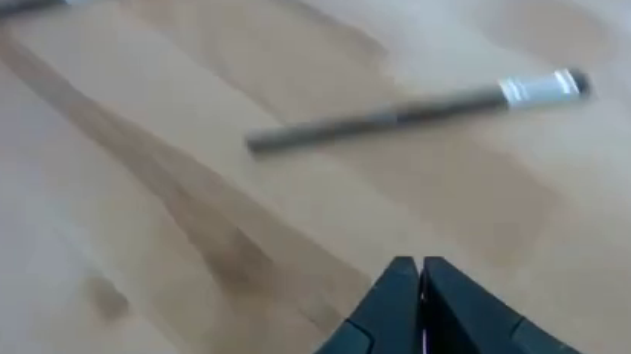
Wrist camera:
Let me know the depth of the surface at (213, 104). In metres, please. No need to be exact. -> 0.22 m.
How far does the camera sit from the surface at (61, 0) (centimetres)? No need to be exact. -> 27 cm.
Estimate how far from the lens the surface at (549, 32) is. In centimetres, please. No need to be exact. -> 21 cm.
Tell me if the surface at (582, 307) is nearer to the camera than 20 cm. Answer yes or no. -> Yes.
